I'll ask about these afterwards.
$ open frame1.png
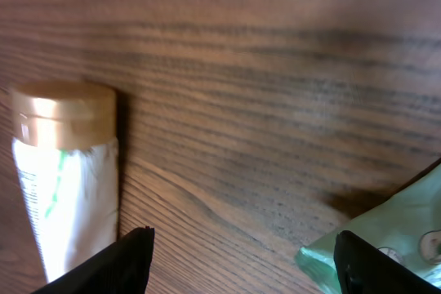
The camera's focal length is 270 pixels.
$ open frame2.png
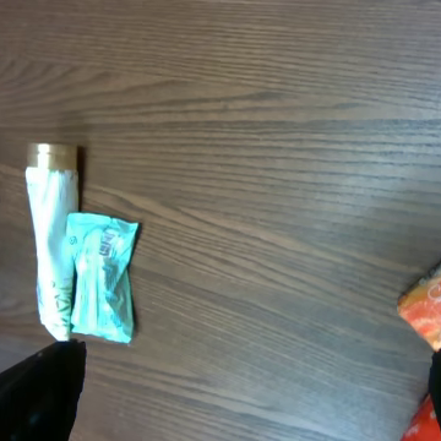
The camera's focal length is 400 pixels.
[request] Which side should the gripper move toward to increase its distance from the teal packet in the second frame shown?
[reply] Right.
